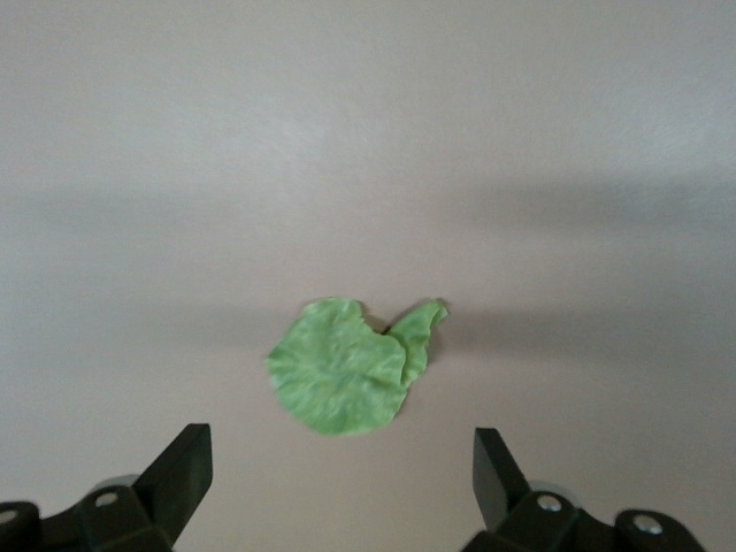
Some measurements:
Tell me the distance from the camera to the ruffled green lettuce leaf at x=351, y=366. Report lengths in cm. 33.2
What's the depth of the spot at pixel x=262, y=79 in this frame (cm)? 29.9
Tell me how far into the scene the spot at pixel x=370, y=349 sits, measured from the camera. Report lengths in cm. 32.3
Can you tell how far the spot at pixel x=239, y=92 is from the camera (cm)? 30.3
